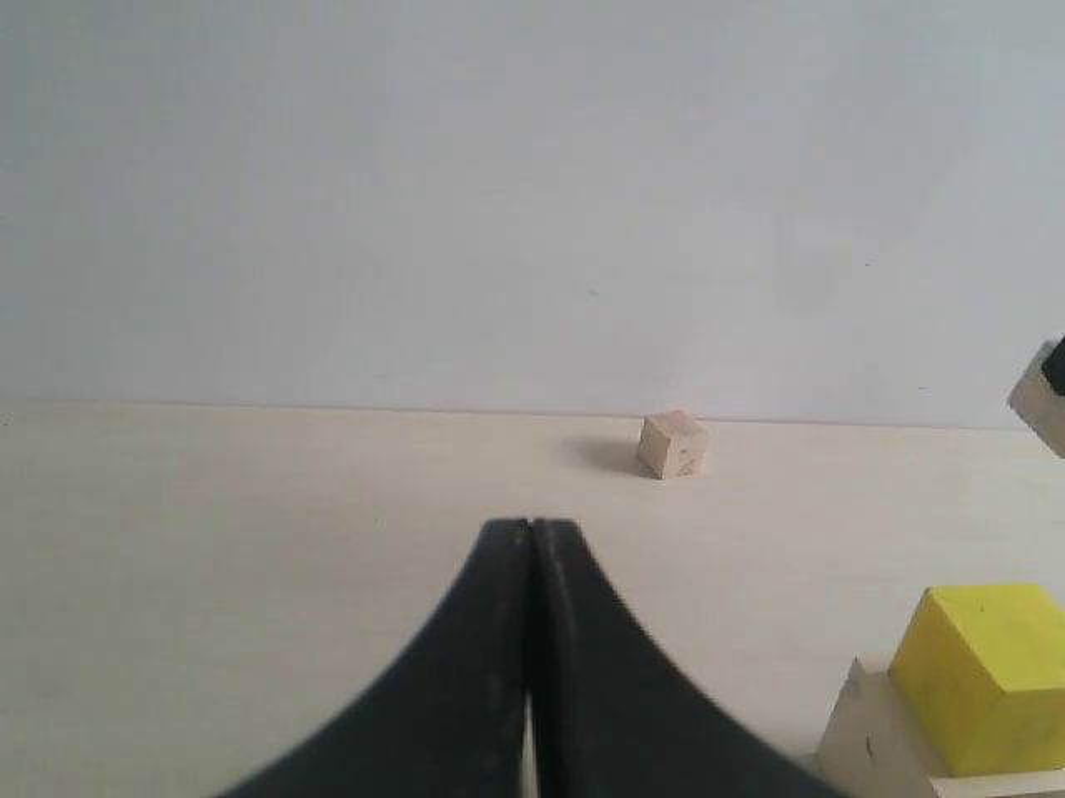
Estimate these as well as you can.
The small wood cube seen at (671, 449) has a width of 5.5 cm.
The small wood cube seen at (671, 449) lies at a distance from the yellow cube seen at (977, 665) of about 33.1 cm.
